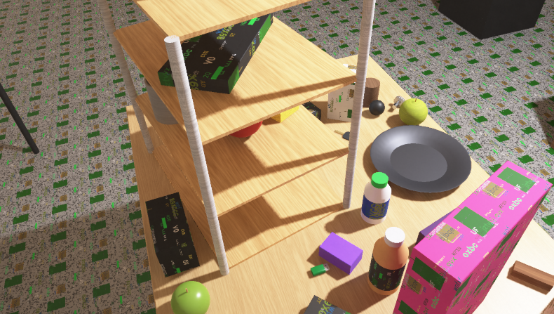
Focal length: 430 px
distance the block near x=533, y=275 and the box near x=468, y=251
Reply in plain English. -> The segment joining the block near x=533, y=275 and the box near x=468, y=251 has a length of 14.9 in.
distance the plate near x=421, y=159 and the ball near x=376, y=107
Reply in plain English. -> The segment joining the plate near x=421, y=159 and the ball near x=376, y=107 has a length of 7.0 in.
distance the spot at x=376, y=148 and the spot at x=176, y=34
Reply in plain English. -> The segment joining the spot at x=376, y=148 and the spot at x=176, y=34 has a length of 24.7 in.
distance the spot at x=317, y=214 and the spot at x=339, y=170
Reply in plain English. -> The segment joining the spot at x=317, y=214 and the spot at x=339, y=170 has a length of 5.6 in.
